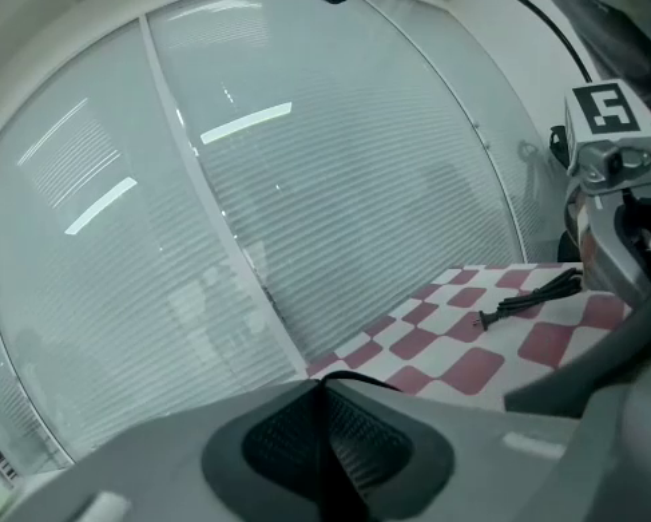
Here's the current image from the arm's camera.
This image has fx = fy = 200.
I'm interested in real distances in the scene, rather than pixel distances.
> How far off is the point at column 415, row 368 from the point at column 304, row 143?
58.0cm.
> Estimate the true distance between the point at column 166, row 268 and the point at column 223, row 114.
43.7cm.
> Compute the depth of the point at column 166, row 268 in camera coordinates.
40.6cm.
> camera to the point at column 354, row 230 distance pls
53.5cm.
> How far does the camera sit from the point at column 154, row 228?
40.0cm.
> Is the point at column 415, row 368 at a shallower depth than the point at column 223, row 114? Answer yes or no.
Yes.
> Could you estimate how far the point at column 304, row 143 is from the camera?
51.4cm.
